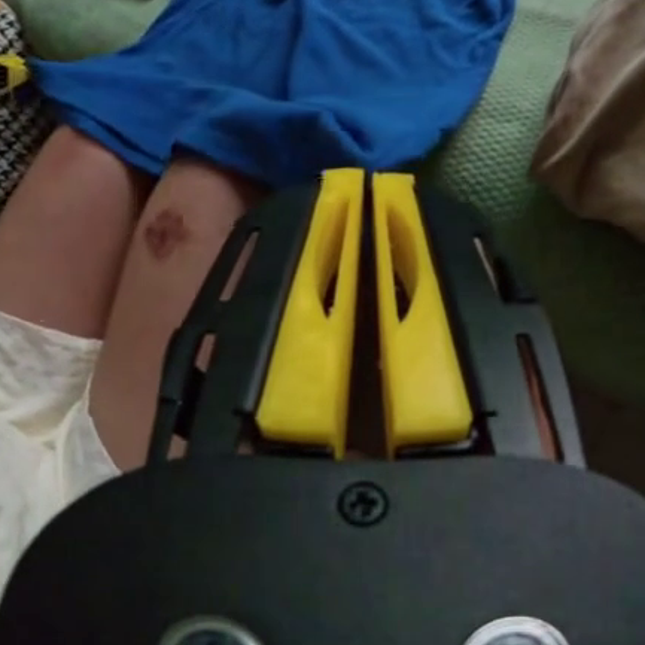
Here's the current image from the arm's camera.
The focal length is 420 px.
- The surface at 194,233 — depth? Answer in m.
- 0.291 m, roughly.
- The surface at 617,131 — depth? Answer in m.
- 0.177 m, roughly.
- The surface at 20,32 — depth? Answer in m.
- 0.645 m, roughly.
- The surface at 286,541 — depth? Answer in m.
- 0.053 m, roughly.
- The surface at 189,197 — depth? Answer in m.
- 0.295 m, roughly.
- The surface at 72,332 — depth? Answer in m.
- 0.380 m, roughly.
